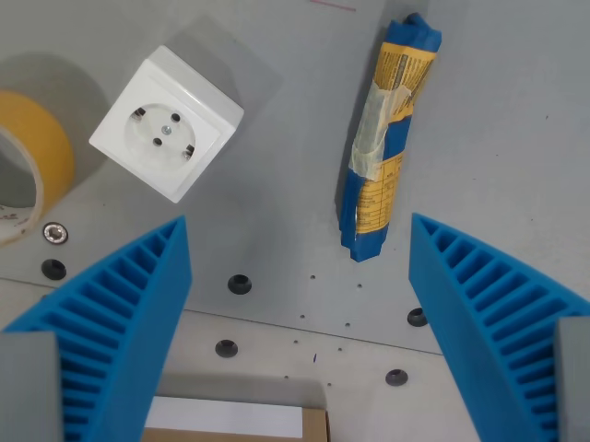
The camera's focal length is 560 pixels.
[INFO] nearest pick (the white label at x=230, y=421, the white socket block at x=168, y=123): white socket block
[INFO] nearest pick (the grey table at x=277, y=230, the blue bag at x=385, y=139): blue bag
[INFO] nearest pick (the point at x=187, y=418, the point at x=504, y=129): point at x=504, y=129
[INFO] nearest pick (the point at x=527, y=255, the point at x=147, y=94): point at x=147, y=94
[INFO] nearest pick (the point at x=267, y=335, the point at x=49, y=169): point at x=49, y=169
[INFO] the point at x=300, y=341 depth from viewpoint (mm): 442
